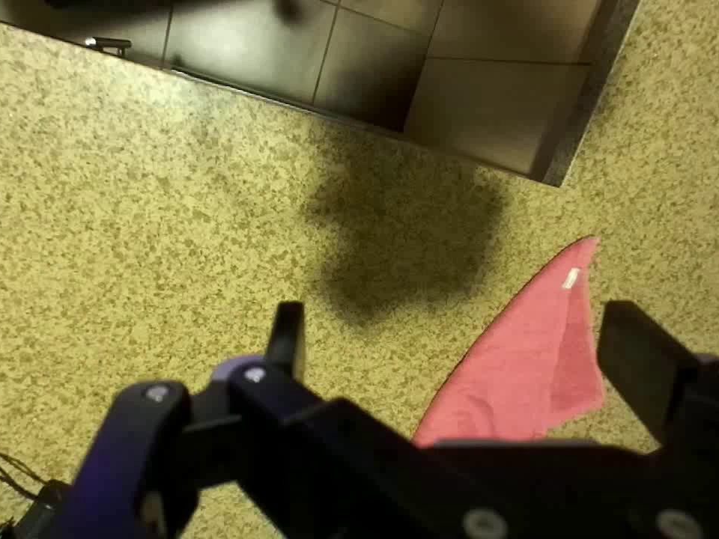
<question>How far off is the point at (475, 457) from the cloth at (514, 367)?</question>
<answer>It comes to 0.569 metres.</answer>
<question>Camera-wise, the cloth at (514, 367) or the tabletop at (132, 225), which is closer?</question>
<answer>That's the tabletop.</answer>
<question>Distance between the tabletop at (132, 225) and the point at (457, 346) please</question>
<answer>~0.365 metres</answer>
